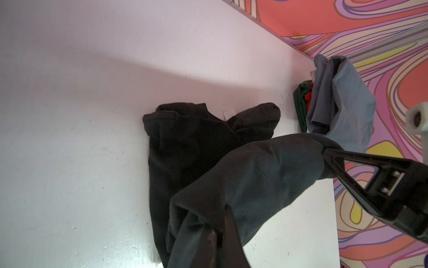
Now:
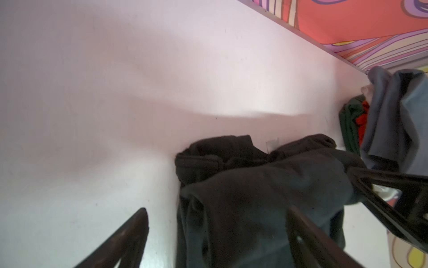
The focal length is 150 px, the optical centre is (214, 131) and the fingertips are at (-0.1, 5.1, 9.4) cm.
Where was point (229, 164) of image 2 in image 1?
[185, 117]
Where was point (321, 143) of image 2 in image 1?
[268, 110]
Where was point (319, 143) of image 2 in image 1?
[267, 110]
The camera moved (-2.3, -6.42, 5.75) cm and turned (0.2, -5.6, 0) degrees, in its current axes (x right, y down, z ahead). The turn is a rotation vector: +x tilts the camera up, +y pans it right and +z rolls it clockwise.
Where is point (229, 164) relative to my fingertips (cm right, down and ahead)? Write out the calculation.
In image 1: (185, 117)
Lens distortion: small, but non-square pixels can throw off triangulation
Depth ≈ 16.6 cm
Right of the camera ≈ 1.6 cm
Down from the camera ≈ 3.3 cm
From the fingertips = (right, down, depth) − fingertips = (1.6, 3.3, 16.6) − (-0.1, 5.1, 9.4) = (1.7, -1.8, 7.2) cm
Between the fingers? no
